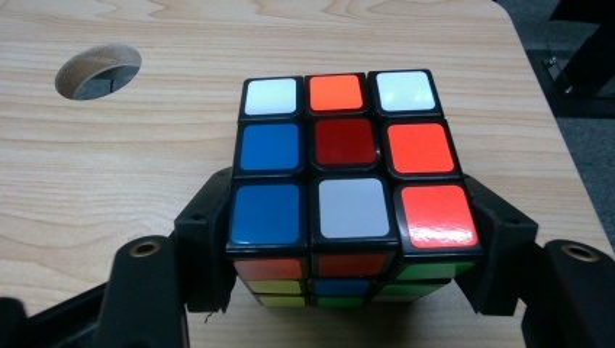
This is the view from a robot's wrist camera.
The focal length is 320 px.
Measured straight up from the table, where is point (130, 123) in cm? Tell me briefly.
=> Its height is 0.0 centimeters.
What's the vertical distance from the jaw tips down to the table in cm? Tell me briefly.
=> The tips are 2.2 centimeters up.
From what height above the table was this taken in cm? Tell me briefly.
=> The camera is at 12.1 centimeters.
